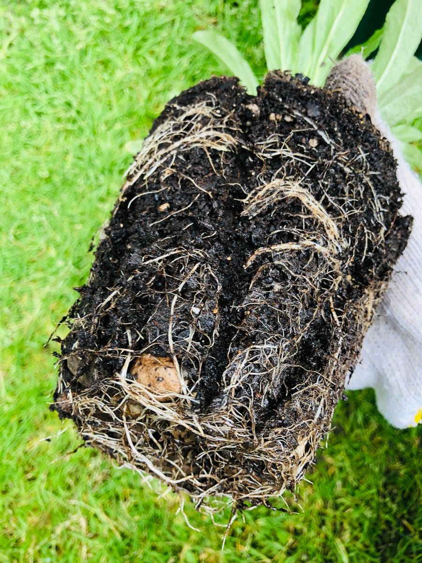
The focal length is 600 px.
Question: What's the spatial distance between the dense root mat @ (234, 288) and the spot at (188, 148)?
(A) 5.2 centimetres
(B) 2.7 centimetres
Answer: (A)

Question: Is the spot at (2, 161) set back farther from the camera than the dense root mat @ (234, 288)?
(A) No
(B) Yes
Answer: (B)

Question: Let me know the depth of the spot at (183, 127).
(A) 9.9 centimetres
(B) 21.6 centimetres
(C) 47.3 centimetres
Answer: (B)

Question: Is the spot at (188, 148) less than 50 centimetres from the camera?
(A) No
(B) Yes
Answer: (B)

